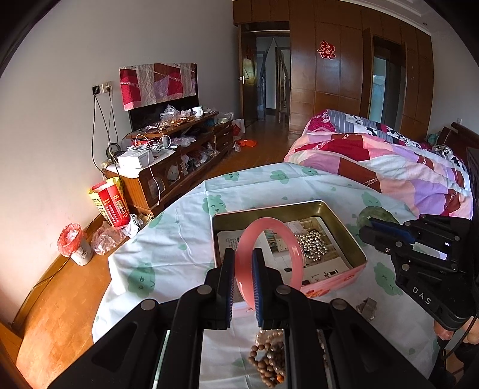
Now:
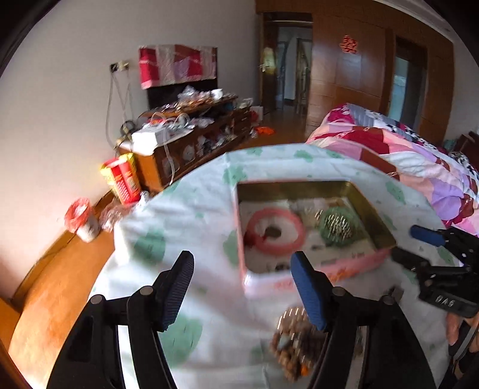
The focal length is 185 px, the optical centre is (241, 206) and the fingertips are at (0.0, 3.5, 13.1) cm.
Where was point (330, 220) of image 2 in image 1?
[304, 242]
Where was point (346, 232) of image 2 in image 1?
[320, 252]
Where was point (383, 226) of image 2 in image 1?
[354, 243]
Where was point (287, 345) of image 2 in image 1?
[263, 357]
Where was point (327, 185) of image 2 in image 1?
[301, 207]
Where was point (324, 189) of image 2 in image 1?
[298, 211]
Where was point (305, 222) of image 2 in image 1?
[281, 246]
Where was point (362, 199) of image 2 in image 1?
[334, 218]
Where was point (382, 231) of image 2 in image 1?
[354, 248]
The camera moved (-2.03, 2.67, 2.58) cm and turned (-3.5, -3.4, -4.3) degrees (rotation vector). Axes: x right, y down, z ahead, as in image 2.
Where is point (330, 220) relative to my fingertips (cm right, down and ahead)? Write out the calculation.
Same point in image 1: (304, 242)
Lens distortion: too large to triangulate
Depth by eye ~ 24.7 cm
Right of the camera ~ 12.9 cm
Down from the camera ~ 2.1 cm
From the fingertips = (right, down, depth) - fingertips = (12.9, 2.1, 24.7) - (0.0, 3.5, 13.1) = (12.9, -1.4, 11.6) cm
If I closed now, would that point be between the fingertips? no
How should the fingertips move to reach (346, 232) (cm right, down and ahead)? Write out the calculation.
Same point in image 1: (320, 252)
Lens distortion: too large to triangulate
Depth by eye ~ 23.2 cm
Right of the camera ~ 15.1 cm
Down from the camera ~ 3.8 cm
From the fingertips = (right, down, depth) - fingertips = (15.1, 3.8, 23.2) - (0.0, 3.5, 13.1) = (15.1, 0.3, 10.1) cm
If I closed now, would that point be between the fingertips? no
